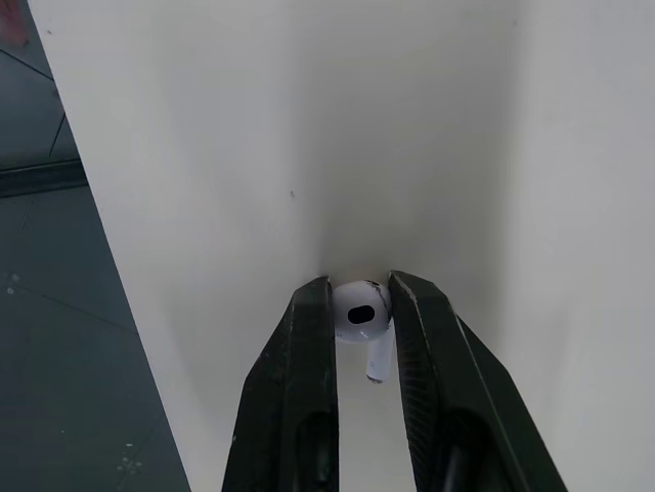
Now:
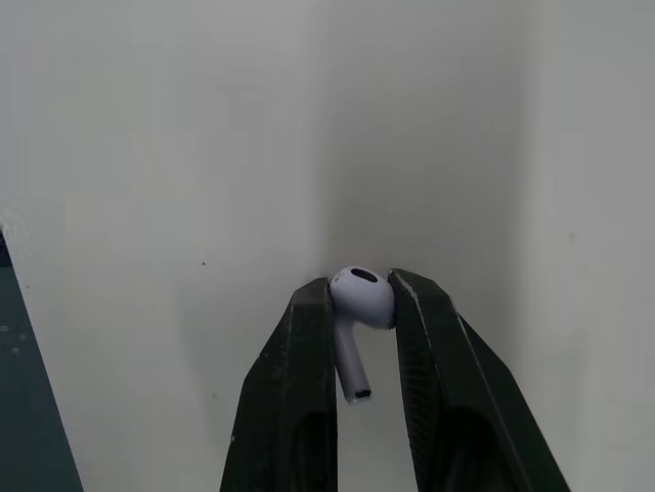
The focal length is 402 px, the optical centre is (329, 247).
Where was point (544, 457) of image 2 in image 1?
on the gripper
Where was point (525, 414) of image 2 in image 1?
on the gripper
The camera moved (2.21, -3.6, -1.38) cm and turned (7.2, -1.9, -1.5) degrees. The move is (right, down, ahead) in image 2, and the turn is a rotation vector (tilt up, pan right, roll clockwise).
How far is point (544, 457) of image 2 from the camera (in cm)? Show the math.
Same point in image 1: it moves with the camera, so can't triangulate
Estimated depth ≈ 5.5 cm
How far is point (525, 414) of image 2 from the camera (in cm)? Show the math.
Same point in image 1: it moves with the camera, so can't triangulate
Estimated depth ≈ 6.0 cm
